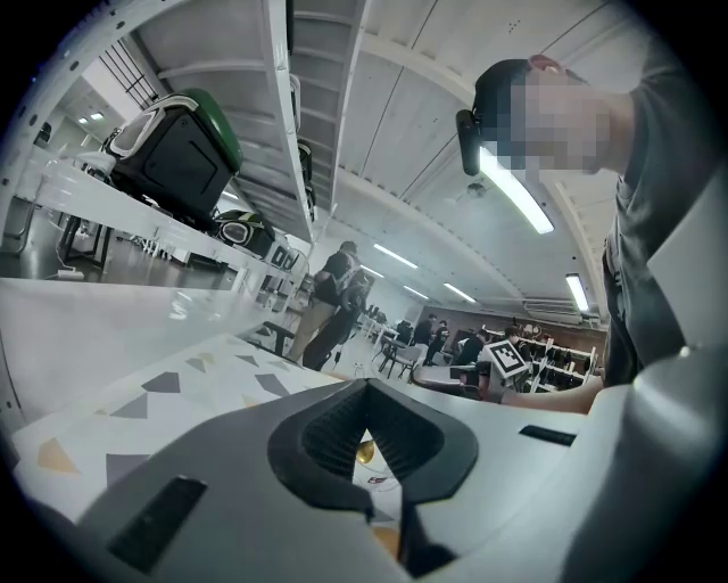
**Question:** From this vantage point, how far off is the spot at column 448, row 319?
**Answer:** Depth: 442.1 cm.

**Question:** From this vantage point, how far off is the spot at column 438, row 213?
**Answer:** Depth: 253.1 cm.

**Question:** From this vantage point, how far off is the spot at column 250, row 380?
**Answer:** Depth: 34.2 cm.

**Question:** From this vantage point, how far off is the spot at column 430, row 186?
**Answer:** Depth: 207.8 cm.

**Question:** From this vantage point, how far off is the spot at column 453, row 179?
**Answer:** Depth: 178.7 cm.

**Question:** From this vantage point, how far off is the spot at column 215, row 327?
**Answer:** Depth: 66.1 cm.

